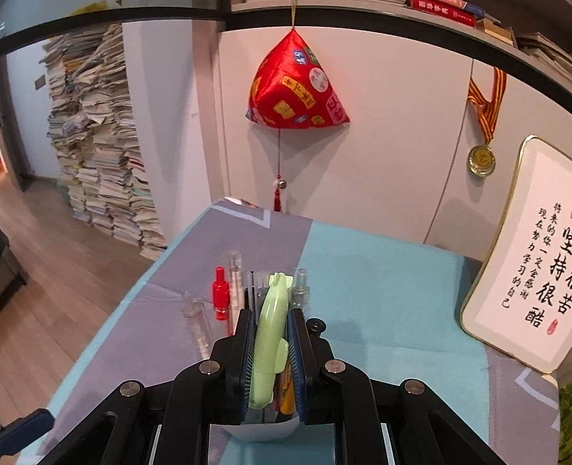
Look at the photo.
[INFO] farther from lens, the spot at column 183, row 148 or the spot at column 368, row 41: the spot at column 183, row 148
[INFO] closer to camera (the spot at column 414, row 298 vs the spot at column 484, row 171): the spot at column 414, row 298
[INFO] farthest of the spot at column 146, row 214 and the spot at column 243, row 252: the spot at column 146, row 214
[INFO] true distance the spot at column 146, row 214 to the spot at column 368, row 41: 94 centimetres
